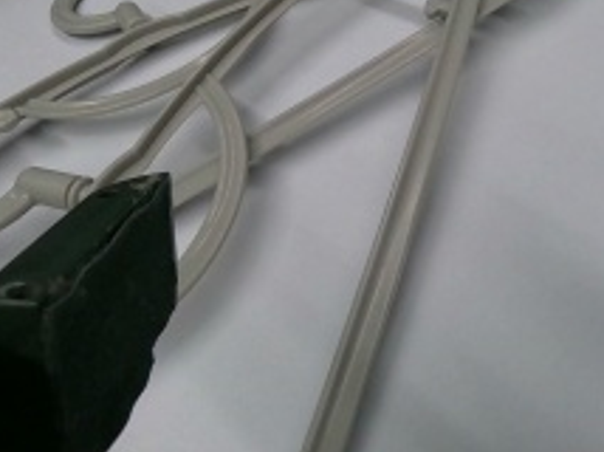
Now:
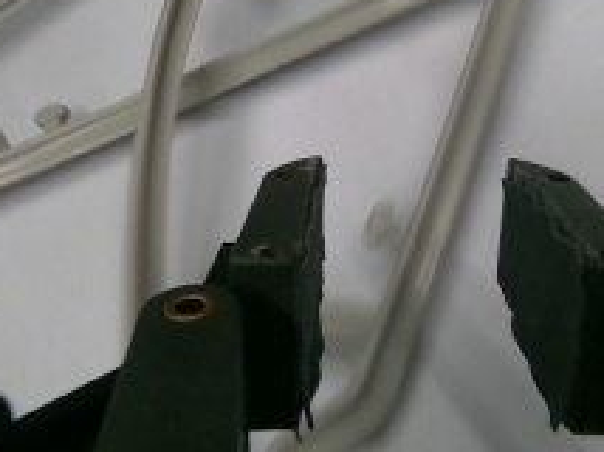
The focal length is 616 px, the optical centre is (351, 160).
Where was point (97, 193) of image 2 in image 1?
out of view
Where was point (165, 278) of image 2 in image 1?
hidden
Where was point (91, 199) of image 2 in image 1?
out of view
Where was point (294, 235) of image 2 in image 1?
on the gripper
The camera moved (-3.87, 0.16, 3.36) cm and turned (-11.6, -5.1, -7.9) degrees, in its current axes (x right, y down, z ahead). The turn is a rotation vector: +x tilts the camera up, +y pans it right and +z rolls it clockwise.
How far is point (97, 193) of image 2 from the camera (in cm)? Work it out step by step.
Match in image 1: out of view, so can't triangulate
Depth by eye ≈ 18.1 cm
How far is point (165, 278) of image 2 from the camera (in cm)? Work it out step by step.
Match in image 1: hidden, so can't triangulate
Depth by eye ≈ 16.5 cm
